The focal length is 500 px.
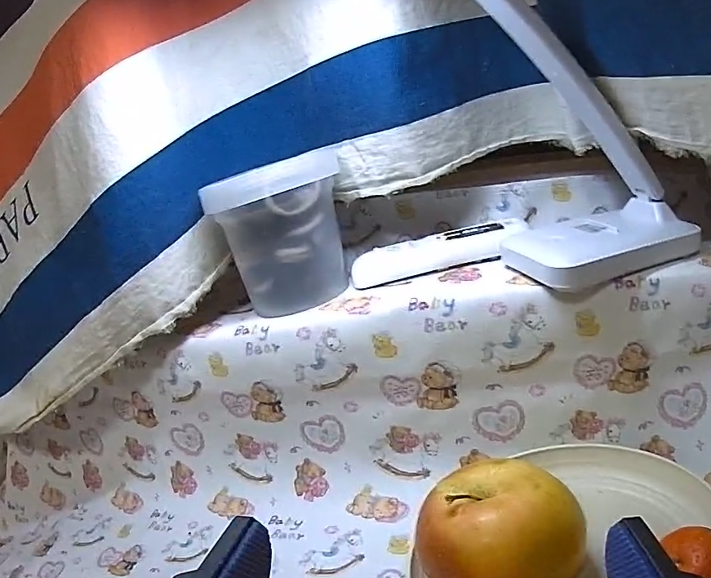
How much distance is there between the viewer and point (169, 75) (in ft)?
1.133

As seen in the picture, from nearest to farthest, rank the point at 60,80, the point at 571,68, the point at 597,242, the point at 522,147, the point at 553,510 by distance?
the point at 553,510
the point at 571,68
the point at 597,242
the point at 60,80
the point at 522,147

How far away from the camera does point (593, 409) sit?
30.4cm

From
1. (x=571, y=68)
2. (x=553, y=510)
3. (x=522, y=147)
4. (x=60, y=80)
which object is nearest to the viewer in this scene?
(x=553, y=510)

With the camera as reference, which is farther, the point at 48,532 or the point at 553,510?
the point at 48,532

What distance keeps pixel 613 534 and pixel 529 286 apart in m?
0.218

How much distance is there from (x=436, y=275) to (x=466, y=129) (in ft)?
0.377

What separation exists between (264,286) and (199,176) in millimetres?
103

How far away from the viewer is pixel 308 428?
372 mm

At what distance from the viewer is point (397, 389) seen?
341mm

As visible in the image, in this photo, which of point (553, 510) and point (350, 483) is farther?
point (350, 483)

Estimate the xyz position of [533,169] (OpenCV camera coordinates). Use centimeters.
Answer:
(14.4, -10.5, 39.6)

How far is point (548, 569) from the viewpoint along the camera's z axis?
19.3 cm

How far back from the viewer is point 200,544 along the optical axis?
351mm

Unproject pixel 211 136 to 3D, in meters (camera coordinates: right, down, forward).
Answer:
(-0.118, -0.125, 0.383)

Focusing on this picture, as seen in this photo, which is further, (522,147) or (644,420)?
(522,147)

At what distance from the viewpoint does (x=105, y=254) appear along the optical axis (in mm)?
338

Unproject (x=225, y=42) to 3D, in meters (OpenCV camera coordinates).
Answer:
(-0.112, -0.205, 0.368)

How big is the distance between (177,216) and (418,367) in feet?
0.683

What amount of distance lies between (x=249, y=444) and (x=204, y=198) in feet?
0.649

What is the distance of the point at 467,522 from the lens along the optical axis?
0.207 metres

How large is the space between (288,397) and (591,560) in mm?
239

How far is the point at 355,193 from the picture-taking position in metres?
0.383
